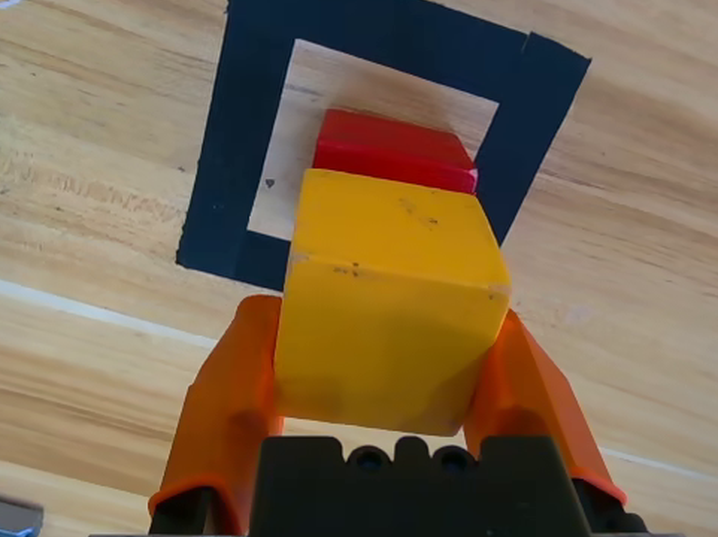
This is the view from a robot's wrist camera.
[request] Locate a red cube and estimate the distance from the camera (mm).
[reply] [393, 148], 147mm
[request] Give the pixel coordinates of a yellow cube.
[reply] [390, 299]
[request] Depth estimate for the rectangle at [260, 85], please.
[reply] Roughly 173mm.
